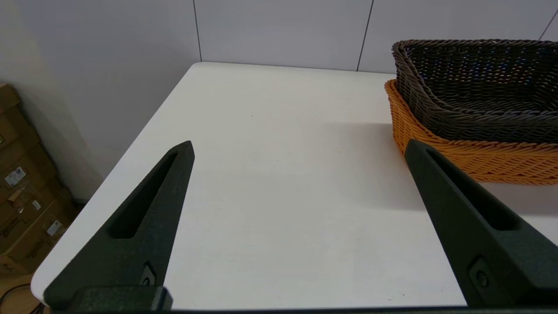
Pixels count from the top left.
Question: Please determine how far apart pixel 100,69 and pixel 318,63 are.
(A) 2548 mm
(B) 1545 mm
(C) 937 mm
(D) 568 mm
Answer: (D) 568 mm

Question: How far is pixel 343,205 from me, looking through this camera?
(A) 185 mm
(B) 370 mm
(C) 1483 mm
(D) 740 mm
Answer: (B) 370 mm

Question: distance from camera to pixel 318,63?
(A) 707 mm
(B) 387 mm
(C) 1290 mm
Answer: (A) 707 mm

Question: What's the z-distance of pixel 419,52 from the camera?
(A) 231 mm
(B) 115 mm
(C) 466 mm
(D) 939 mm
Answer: (C) 466 mm

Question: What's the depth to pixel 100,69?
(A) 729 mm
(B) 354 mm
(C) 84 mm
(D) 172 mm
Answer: (A) 729 mm

